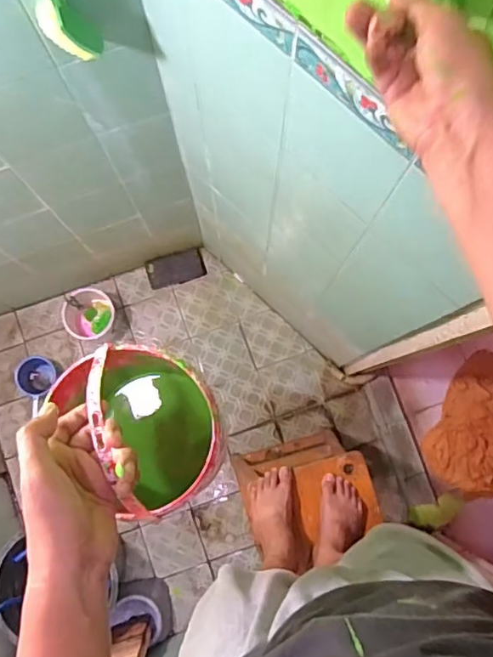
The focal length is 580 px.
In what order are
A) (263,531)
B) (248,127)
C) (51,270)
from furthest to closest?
(51,270) → (263,531) → (248,127)

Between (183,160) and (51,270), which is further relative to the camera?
(51,270)

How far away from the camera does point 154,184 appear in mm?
1635

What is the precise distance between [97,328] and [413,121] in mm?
2064

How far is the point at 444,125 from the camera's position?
0.381m

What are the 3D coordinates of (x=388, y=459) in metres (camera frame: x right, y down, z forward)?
(0.538, 0.498, 2.192)

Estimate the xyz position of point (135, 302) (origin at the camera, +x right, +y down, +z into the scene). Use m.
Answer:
(-0.455, -0.106, 2.353)

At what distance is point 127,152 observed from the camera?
1.445 m

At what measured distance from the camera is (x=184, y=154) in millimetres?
1513

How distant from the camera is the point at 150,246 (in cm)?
210.0

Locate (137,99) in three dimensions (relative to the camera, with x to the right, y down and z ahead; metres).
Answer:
(-0.232, -0.482, 1.225)

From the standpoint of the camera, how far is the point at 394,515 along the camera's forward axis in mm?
2155

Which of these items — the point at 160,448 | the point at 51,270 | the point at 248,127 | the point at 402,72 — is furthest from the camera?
the point at 51,270

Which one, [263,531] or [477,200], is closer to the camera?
[477,200]

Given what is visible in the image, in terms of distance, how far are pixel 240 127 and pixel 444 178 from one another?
80.3 centimetres

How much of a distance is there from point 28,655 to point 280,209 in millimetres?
1066

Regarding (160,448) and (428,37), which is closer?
(428,37)

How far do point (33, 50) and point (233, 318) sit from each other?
4.735ft

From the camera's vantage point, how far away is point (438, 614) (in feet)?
1.283

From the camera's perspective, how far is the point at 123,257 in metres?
2.184

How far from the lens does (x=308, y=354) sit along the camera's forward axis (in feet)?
7.479

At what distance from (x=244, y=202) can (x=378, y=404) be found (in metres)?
1.035

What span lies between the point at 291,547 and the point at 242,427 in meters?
0.995
